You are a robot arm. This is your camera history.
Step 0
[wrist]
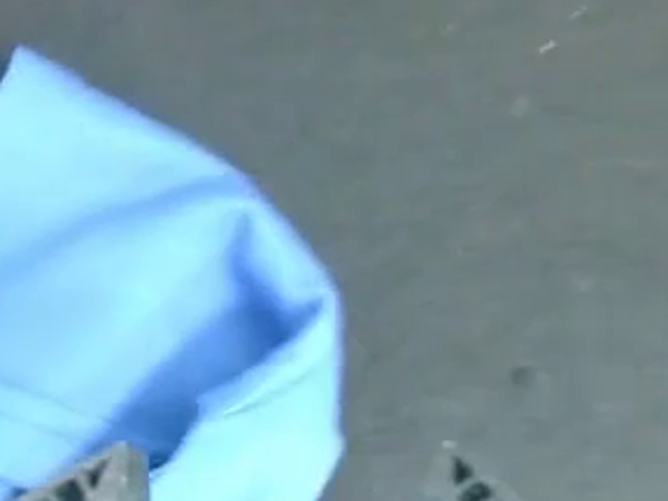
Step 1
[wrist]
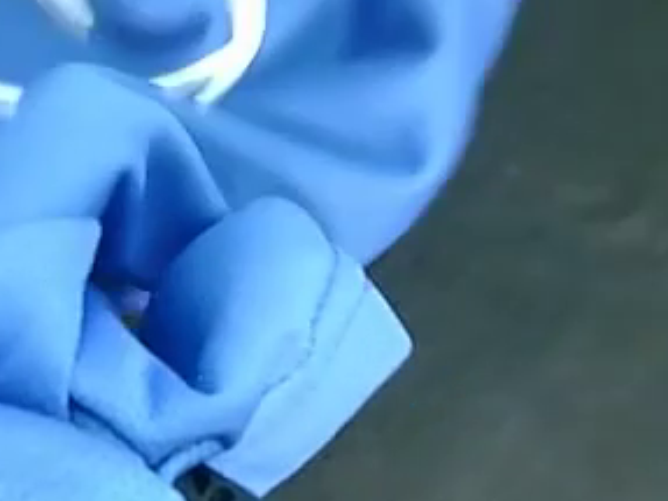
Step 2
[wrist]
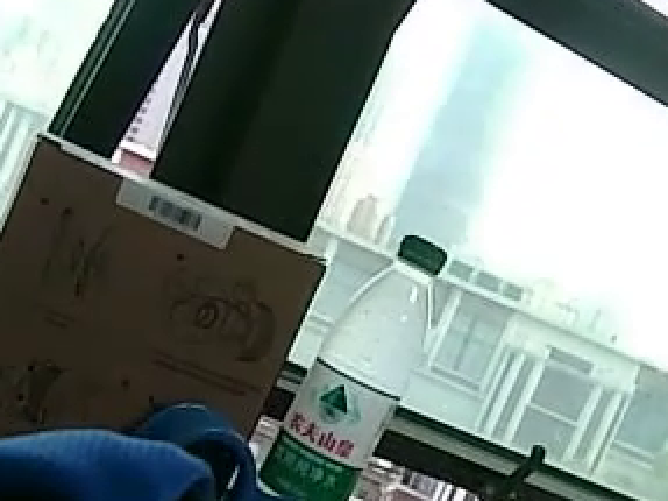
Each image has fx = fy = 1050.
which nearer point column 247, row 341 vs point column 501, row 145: point column 247, row 341
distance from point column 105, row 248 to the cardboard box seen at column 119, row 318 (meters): 0.041
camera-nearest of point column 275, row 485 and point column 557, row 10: point column 275, row 485
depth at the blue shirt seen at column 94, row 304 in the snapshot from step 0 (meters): 0.216
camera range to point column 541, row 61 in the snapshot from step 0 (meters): 0.269
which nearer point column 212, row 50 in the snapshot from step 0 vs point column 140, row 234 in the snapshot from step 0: point column 140, row 234 in the snapshot from step 0
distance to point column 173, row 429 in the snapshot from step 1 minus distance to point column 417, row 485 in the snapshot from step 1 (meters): -0.099
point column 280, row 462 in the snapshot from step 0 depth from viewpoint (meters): 0.199
